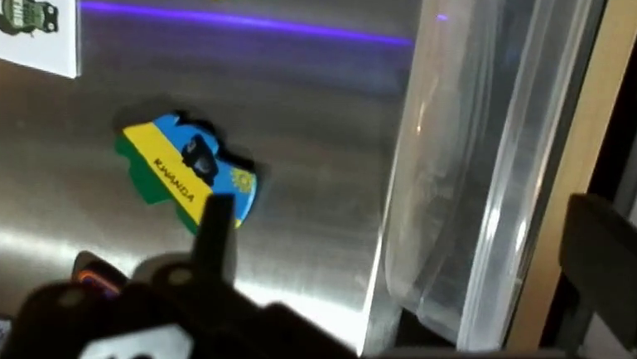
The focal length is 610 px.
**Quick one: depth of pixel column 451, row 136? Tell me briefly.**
Relative to the camera, pixel column 451, row 136 sits at a depth of 23.1 centimeters.

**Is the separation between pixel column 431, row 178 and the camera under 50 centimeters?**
Yes

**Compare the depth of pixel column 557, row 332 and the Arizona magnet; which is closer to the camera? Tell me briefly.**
I don't see the Arizona magnet anywhere in the frame.

